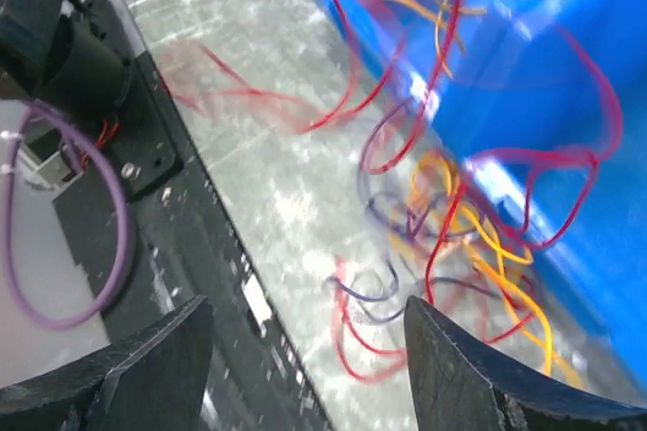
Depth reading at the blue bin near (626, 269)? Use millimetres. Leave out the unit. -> 243
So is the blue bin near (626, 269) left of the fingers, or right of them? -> right
